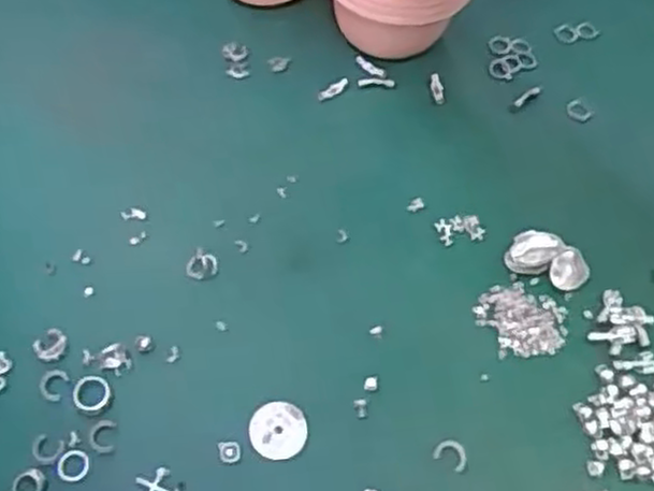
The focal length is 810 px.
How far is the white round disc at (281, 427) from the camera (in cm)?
60.4
